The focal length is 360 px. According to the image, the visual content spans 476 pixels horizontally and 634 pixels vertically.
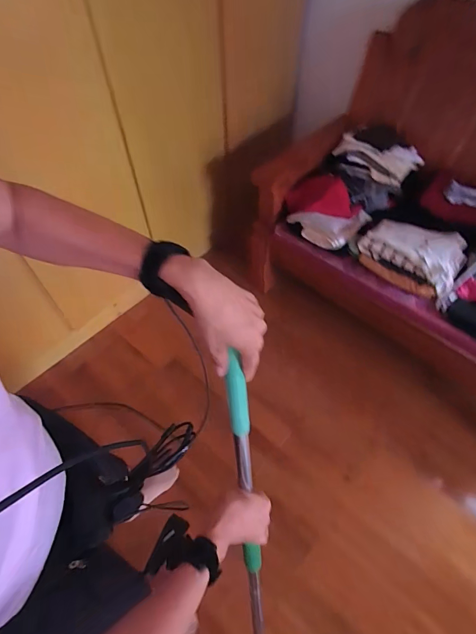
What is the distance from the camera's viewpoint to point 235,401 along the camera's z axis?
461 millimetres

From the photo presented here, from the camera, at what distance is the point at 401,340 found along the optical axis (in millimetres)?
1405

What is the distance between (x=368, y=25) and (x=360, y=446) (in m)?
1.57

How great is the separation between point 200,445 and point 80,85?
1.16 meters

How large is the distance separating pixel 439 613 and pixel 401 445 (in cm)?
52.6

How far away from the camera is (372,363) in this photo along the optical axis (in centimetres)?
144.1

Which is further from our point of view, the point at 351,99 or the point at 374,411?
the point at 351,99

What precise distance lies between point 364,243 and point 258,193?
1.525 feet

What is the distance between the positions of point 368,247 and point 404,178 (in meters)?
0.37

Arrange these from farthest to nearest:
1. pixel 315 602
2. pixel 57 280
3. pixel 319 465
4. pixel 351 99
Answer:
pixel 351 99 → pixel 57 280 → pixel 319 465 → pixel 315 602

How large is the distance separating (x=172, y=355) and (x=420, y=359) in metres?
1.02

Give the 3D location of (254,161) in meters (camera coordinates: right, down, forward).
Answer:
(0.067, -0.604, 1.436)

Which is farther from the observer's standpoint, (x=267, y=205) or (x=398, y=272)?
(x=267, y=205)

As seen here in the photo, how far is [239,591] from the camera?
106.4 centimetres

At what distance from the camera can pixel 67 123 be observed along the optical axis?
87.5 centimetres

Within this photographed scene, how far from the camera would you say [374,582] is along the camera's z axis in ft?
3.52

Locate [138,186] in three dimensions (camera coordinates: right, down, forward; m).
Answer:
(-0.293, -0.381, 1.080)

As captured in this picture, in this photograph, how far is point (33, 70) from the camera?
29.85 inches

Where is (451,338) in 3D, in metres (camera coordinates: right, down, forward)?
(0.704, 0.075, 1.166)

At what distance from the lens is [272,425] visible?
135.4 centimetres

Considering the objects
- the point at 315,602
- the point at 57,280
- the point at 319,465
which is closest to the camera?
the point at 315,602

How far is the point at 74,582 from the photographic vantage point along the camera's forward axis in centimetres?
47.8

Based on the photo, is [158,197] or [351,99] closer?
[158,197]
